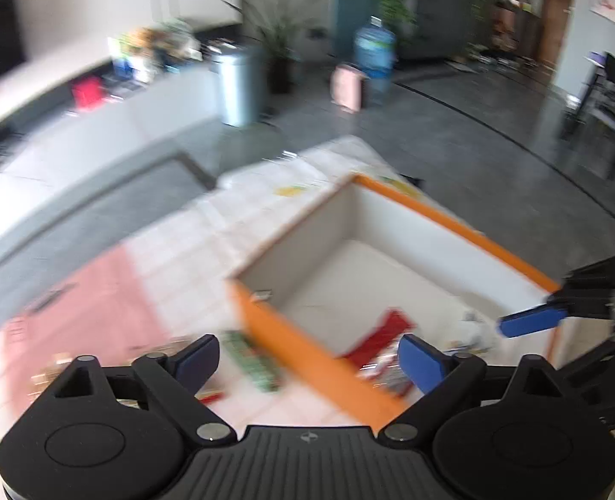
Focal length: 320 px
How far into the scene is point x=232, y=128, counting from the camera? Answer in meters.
1.52 meters
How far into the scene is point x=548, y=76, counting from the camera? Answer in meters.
3.12 meters
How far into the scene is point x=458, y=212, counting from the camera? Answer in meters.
1.13 meters
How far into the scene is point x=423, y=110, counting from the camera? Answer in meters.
1.73 meters
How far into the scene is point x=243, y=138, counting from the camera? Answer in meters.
1.45 meters
